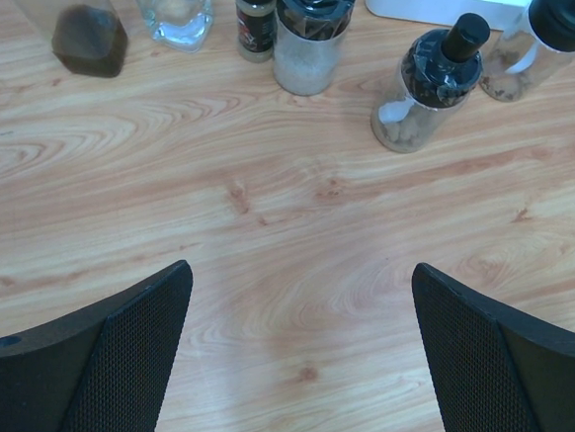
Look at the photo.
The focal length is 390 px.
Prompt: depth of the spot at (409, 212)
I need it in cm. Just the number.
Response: 37.2

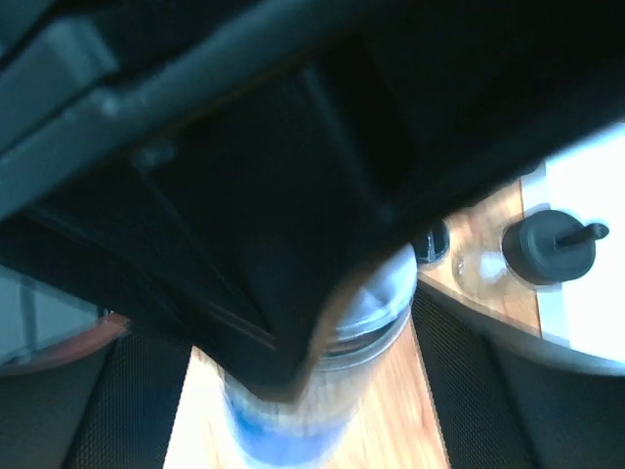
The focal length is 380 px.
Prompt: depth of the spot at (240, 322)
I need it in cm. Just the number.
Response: 7.3

